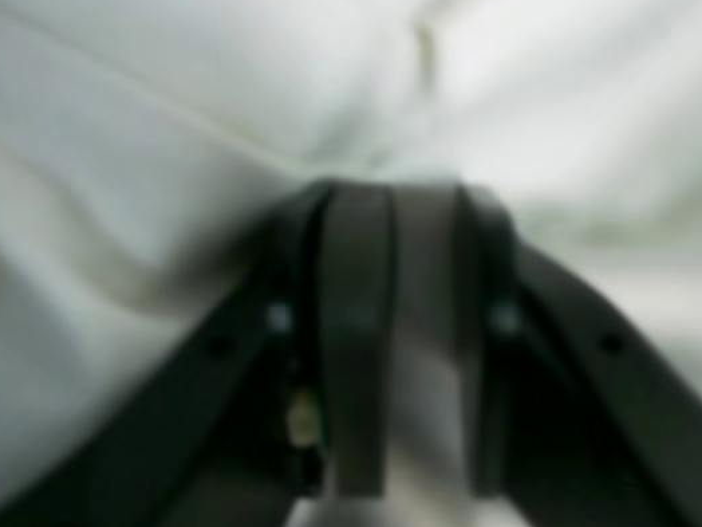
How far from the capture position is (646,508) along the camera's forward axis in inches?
2.43

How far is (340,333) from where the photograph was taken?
0.291 feet

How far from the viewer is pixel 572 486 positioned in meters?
0.079

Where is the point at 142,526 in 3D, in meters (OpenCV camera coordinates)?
(-0.017, 0.021, 0.060)

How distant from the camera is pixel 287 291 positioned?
94 mm

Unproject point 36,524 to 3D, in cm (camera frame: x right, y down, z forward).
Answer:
(-2.5, 2.1, 6.1)

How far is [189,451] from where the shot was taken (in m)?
0.069

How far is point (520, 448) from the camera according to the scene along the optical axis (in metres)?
0.093

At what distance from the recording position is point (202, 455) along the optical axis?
70 millimetres

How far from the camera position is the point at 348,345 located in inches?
3.50

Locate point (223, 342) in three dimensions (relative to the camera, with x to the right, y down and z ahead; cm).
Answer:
(-1.5, 0.9, 8.8)

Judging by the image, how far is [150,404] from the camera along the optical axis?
76mm
